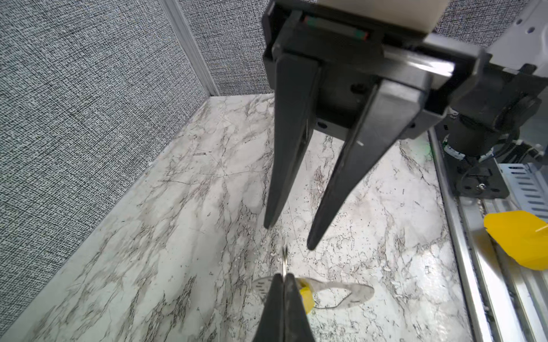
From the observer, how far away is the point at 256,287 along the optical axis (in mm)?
294

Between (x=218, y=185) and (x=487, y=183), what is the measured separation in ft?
1.636

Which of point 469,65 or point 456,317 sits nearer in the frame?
point 469,65

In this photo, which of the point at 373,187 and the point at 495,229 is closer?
the point at 495,229

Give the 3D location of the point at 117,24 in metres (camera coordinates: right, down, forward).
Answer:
(-0.430, -0.368, 0.499)

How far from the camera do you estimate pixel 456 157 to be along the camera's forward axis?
346 millimetres

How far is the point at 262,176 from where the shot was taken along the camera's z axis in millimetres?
437

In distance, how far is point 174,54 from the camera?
0.652 metres

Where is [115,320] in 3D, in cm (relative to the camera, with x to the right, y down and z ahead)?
(-27.4, 22.1, 31.3)

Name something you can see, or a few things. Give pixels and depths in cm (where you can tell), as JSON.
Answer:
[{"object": "keys", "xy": [306, 297]}, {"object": "base rail", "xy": [454, 225], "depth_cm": 29.1}, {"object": "keyring", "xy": [357, 292]}]

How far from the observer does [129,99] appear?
53.8 cm

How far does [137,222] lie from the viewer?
43.1 centimetres

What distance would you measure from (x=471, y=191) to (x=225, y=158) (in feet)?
1.634

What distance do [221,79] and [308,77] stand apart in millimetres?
790

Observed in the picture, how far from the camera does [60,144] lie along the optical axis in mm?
422

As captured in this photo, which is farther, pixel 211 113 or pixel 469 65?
pixel 211 113

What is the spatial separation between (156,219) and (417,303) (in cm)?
49.2

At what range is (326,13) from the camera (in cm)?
8.6
